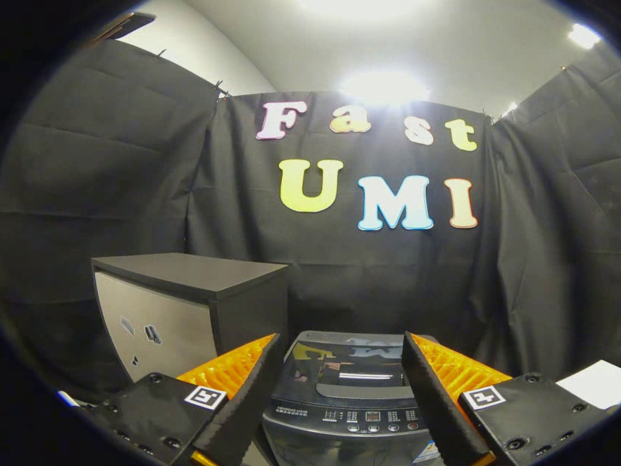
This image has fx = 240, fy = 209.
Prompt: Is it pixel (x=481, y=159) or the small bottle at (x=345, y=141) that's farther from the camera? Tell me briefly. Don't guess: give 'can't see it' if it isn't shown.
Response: can't see it

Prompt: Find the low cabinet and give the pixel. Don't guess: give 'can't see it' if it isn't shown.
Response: (x=186, y=314)

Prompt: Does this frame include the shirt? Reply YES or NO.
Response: NO.

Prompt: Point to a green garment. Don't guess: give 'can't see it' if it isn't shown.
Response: can't see it

